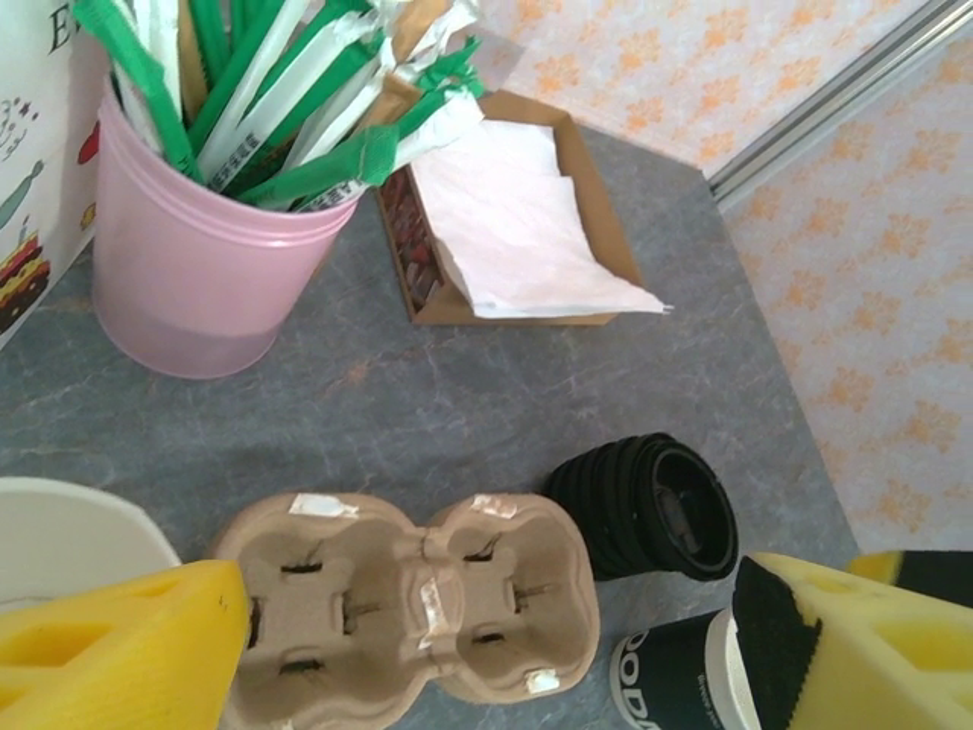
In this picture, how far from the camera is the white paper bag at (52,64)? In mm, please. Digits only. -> 210
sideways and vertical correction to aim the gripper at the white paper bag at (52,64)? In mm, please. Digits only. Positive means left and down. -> [155, -77]
